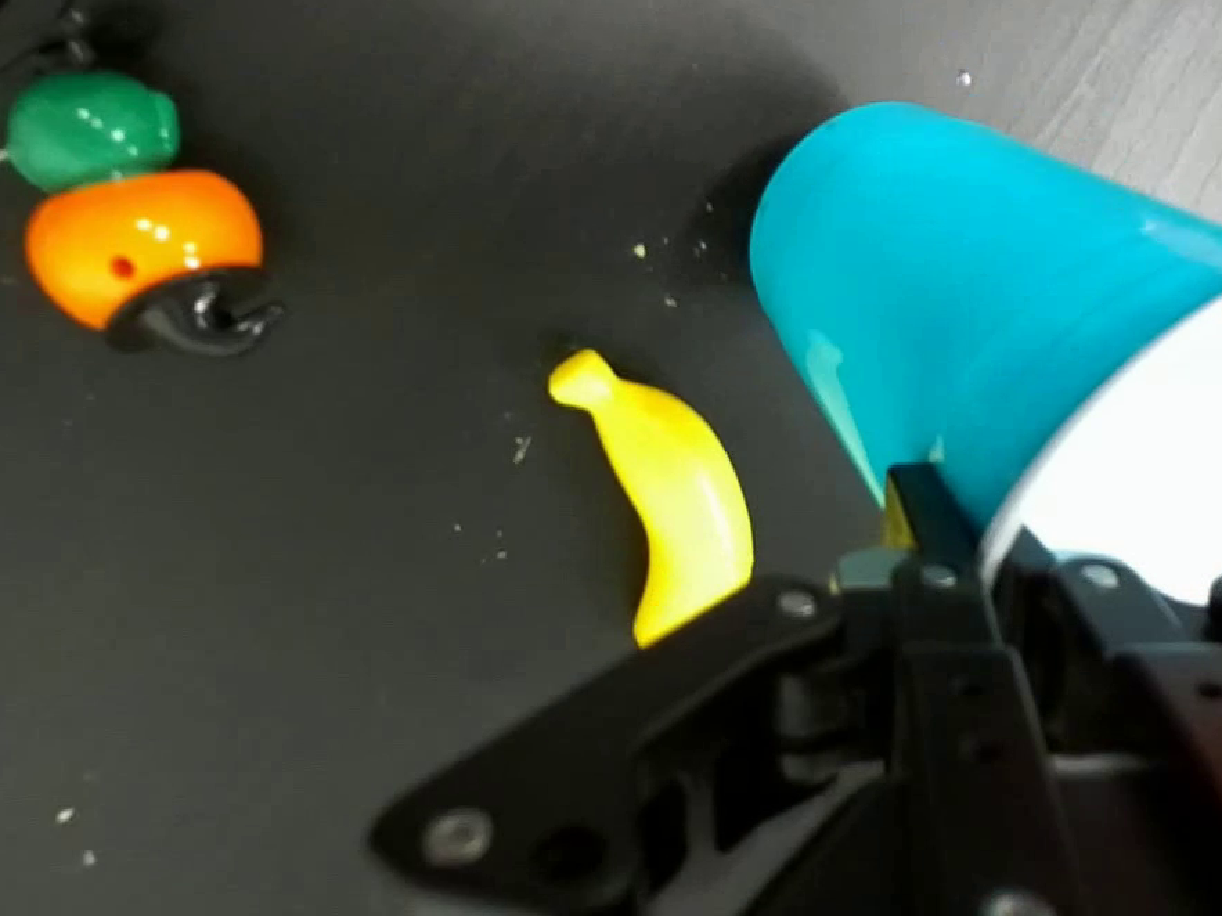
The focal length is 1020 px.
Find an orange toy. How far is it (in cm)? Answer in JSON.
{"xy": [147, 240], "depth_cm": 19.0}
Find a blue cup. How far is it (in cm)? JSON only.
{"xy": [972, 274], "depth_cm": 16.9}
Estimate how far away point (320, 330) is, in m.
0.249
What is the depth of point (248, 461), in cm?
25.7
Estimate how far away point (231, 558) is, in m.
0.267
